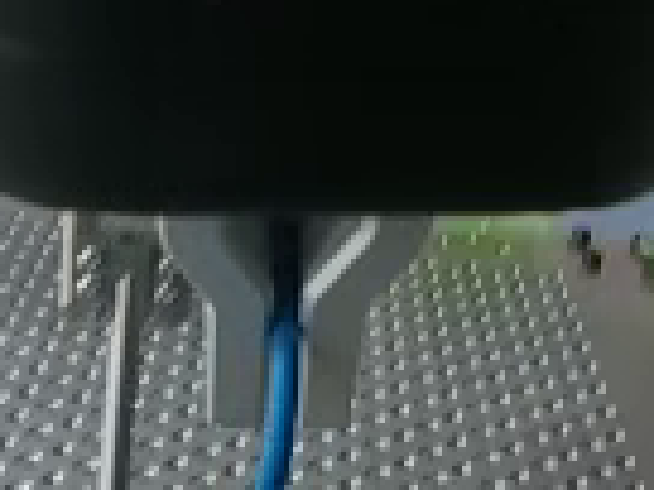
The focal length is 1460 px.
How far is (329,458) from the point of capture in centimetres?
51.4

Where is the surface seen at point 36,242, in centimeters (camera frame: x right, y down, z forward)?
(-13.5, -0.2, 67.3)

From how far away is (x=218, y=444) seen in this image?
0.514 metres

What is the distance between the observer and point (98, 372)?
0.557 m

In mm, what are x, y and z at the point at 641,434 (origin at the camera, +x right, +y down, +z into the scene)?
(118, 72, 565)

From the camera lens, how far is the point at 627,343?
64.7cm

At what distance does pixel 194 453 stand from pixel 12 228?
0.225 meters

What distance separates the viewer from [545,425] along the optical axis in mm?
560

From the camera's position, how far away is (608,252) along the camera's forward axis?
0.747 m

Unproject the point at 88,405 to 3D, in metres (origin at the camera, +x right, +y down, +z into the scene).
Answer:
(-0.087, 0.059, 0.530)

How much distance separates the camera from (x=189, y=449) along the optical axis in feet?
1.669

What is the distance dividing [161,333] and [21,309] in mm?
61

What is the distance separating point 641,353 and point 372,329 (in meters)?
0.114

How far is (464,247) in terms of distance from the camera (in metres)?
0.735

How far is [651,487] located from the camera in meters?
0.525
